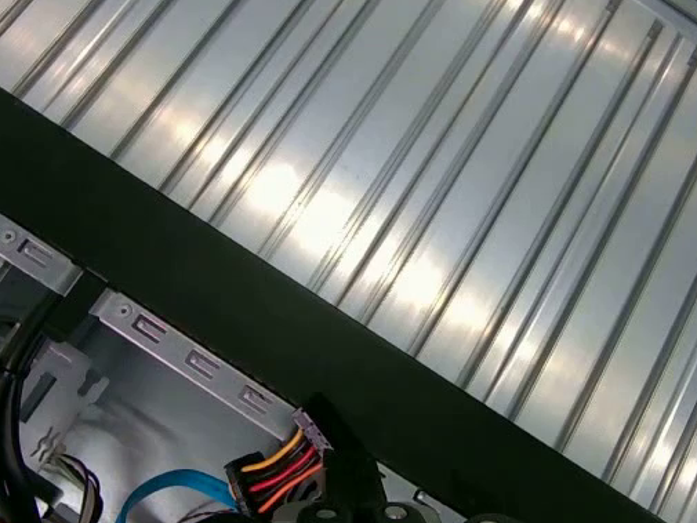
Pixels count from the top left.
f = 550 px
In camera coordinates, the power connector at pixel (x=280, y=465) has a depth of 7.3 in.
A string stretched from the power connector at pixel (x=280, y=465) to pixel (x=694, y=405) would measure 13.8 in.
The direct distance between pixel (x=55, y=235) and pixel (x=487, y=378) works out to 11.6 in.
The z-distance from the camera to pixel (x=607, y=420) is 15.4 in.
